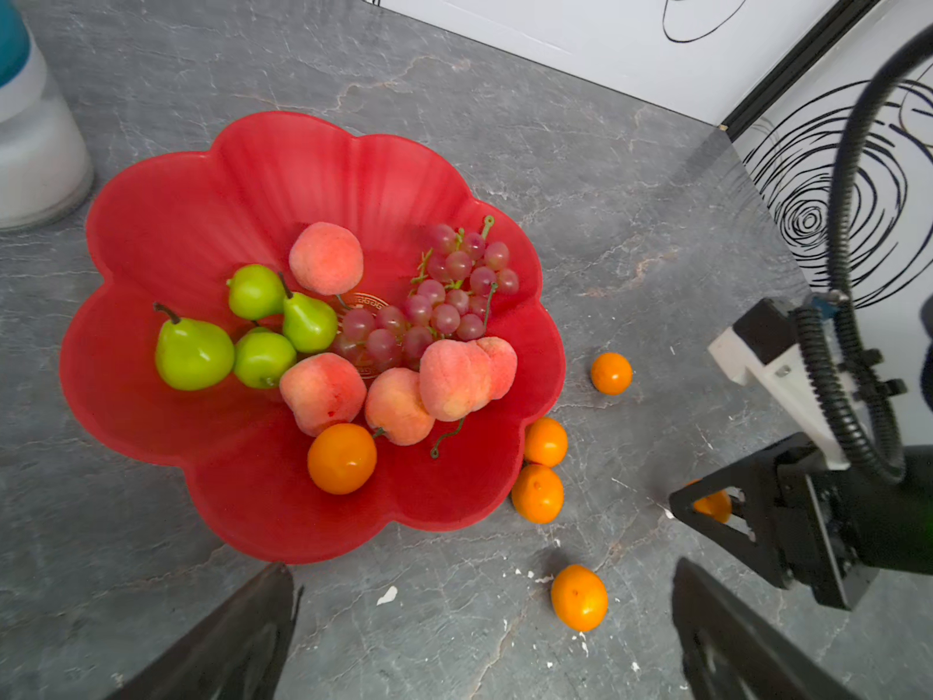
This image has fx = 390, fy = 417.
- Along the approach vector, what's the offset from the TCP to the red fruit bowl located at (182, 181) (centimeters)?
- 16.7 cm
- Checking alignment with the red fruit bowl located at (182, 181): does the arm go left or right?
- left
